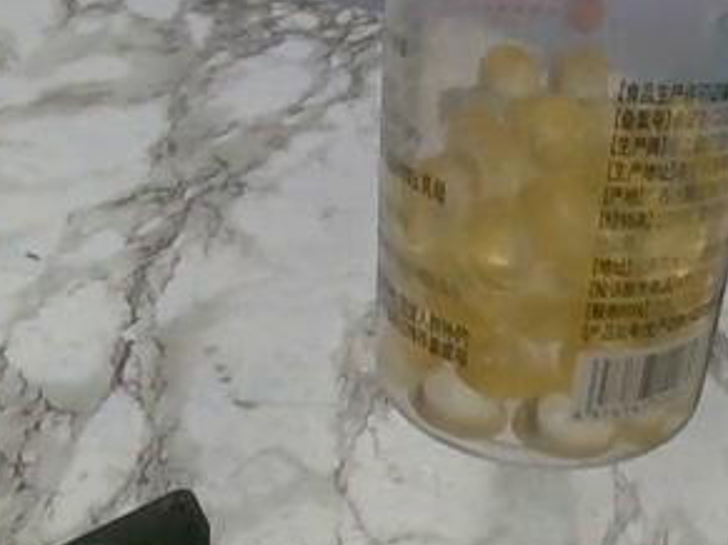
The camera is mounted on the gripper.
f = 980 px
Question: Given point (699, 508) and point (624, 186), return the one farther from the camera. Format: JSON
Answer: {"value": "point (699, 508)"}

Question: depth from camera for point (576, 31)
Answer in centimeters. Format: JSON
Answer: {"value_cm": 10.7}

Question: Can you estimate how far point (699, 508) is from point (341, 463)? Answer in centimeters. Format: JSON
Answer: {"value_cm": 16.1}

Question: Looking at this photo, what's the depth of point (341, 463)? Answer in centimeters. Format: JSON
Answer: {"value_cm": 41.9}

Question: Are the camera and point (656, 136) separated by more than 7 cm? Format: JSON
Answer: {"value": true}

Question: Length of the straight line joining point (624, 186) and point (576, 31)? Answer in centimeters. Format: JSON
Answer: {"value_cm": 1.8}

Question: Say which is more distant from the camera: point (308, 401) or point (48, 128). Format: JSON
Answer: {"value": "point (48, 128)"}

